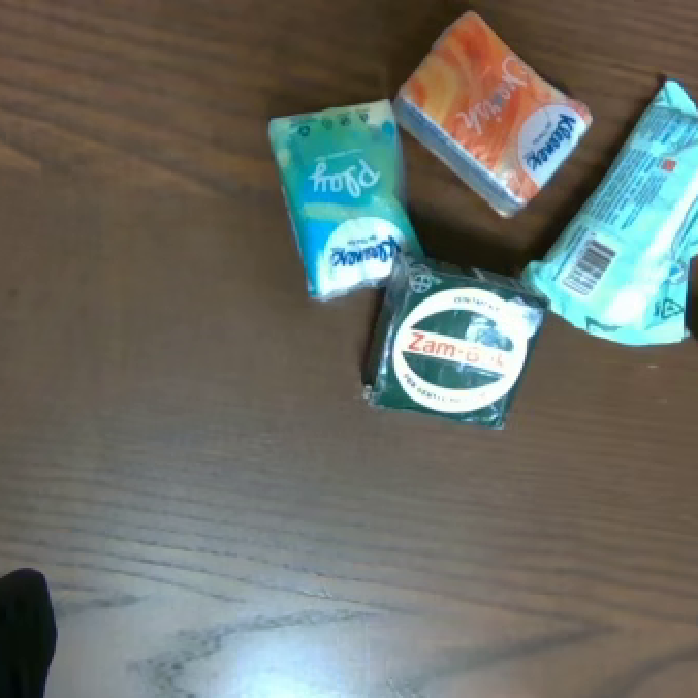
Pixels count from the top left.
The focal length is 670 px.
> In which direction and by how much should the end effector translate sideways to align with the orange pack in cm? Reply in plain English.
Around 5.3 cm right.
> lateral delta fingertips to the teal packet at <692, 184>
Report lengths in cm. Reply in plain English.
Just about 13.8 cm right.
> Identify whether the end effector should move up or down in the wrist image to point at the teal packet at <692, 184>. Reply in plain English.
Head up to aim at the teal packet at <692, 184>.
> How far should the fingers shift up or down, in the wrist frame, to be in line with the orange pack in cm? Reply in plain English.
A correction of 4.2 cm up.
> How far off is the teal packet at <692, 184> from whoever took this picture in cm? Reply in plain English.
Maybe 28.9 cm.
